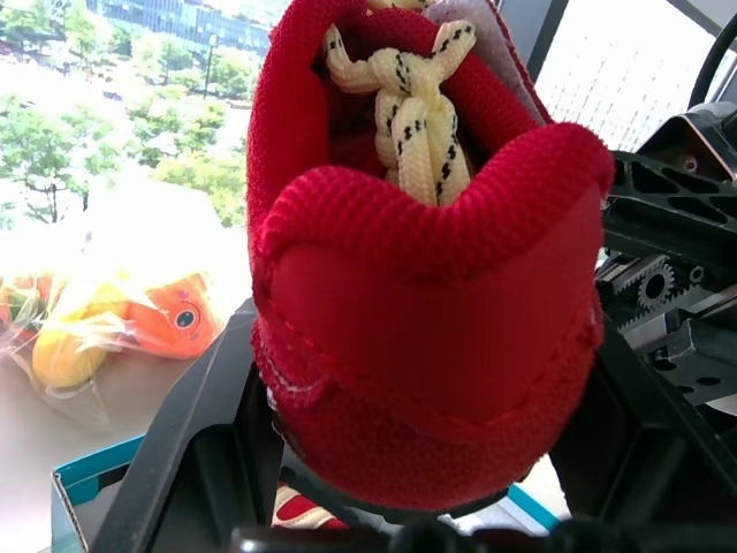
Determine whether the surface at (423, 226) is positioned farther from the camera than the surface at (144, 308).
No.
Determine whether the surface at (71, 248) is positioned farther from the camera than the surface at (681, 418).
Yes.
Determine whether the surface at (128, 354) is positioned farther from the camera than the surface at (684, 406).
Yes.
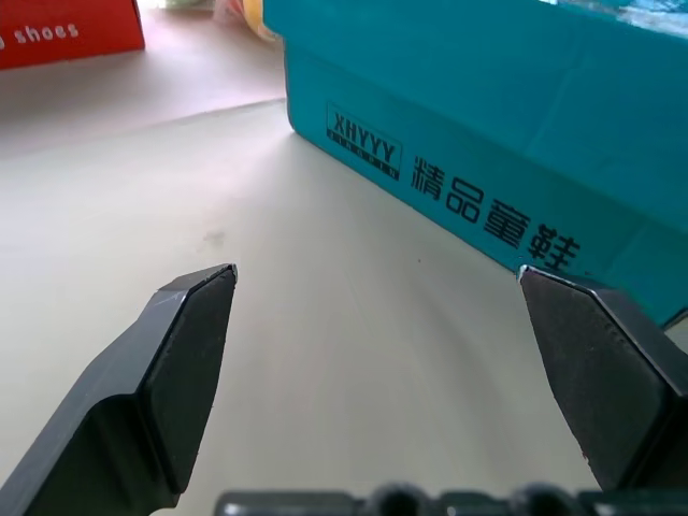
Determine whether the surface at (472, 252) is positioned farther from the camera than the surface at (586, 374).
Yes.
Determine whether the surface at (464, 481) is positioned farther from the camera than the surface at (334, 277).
No.
